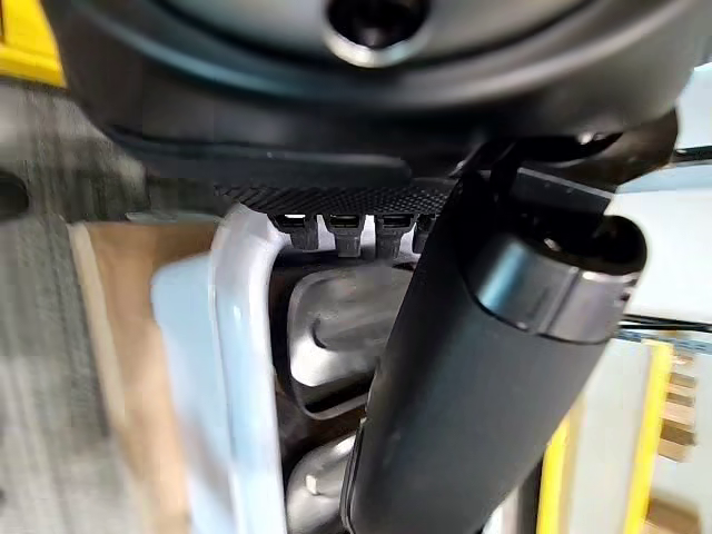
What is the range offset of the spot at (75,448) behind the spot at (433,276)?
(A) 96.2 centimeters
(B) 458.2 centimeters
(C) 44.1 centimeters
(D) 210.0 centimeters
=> (C)
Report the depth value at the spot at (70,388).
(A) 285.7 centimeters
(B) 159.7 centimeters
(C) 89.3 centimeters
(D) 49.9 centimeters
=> (D)
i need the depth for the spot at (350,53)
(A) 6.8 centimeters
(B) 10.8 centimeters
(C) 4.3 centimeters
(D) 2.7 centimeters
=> (C)
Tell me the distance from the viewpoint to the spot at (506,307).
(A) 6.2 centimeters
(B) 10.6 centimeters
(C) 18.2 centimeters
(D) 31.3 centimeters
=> (A)
